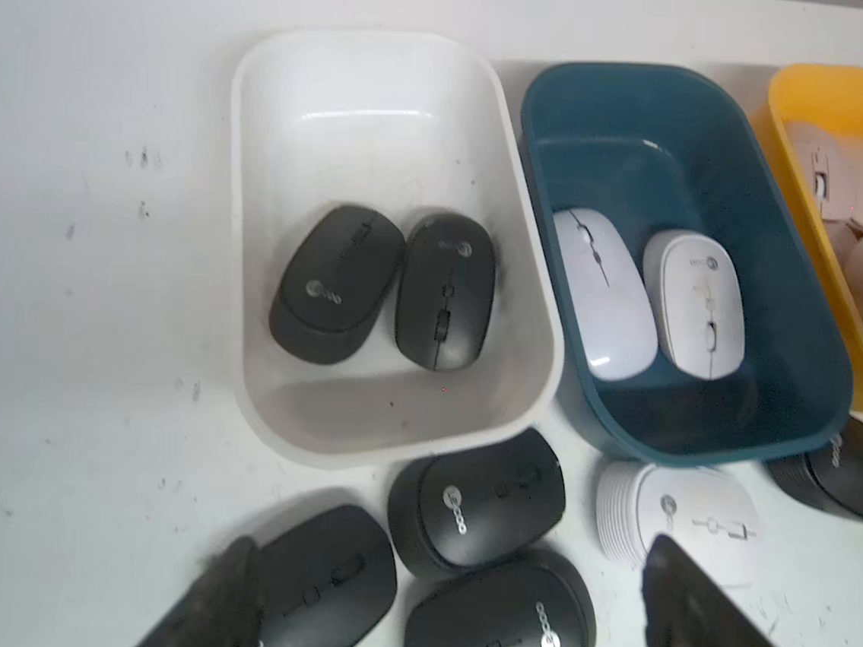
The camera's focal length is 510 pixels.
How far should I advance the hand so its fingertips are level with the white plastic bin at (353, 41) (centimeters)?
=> 29.6 centimeters or so.
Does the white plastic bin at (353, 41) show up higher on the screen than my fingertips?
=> Yes.
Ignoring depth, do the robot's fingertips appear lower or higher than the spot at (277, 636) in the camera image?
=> The robot's fingertips are higher in the camera image.
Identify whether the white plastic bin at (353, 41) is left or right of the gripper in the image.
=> I'm going with left.
